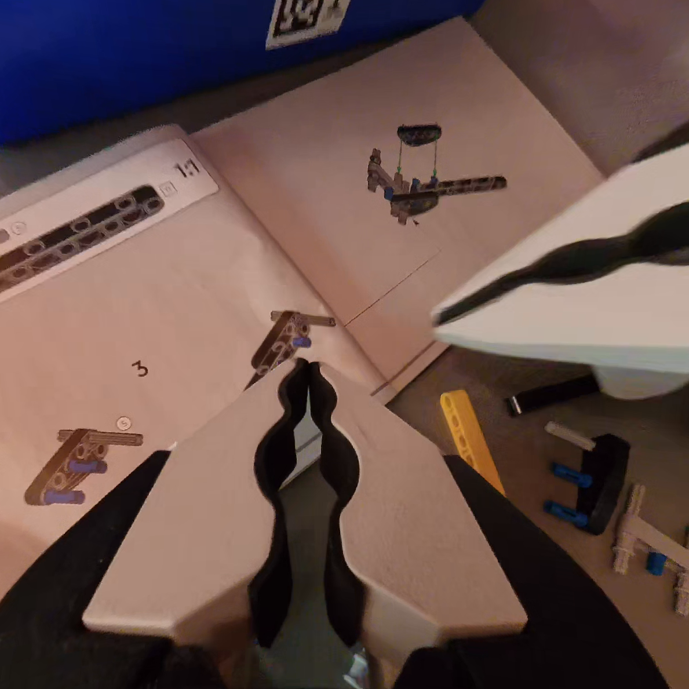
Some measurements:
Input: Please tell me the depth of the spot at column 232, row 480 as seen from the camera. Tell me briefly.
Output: The depth is 85 mm.
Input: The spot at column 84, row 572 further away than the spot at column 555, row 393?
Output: No
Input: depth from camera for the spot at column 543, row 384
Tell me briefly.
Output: 206 mm or so.
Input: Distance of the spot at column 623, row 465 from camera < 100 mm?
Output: No
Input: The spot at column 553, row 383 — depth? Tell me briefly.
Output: Roughly 209 mm.
